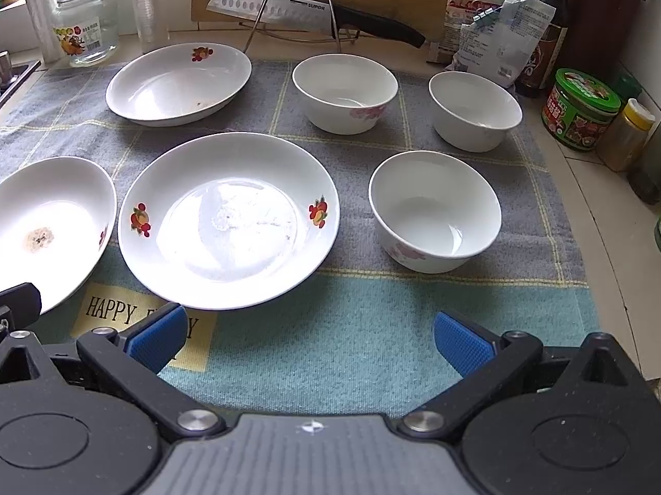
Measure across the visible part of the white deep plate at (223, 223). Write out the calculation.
Real span ≈ 18.1 cm
Edge pixels: (118, 239), (338, 202)
Span in the image = sqrt((338 - 118)^2 + (239 - 202)^2) = 223 px
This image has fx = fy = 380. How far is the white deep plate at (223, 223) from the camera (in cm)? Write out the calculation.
Distance = focal length * real span / span in the image = 380 * 18.1 / 223 = 30.8 cm
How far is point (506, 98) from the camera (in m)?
0.40
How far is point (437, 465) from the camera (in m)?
0.04
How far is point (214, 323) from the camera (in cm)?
27.5
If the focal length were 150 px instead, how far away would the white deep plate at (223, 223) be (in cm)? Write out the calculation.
Distance = focal length * real span / span in the image = 150 * 18.1 / 223 = 12.2 cm
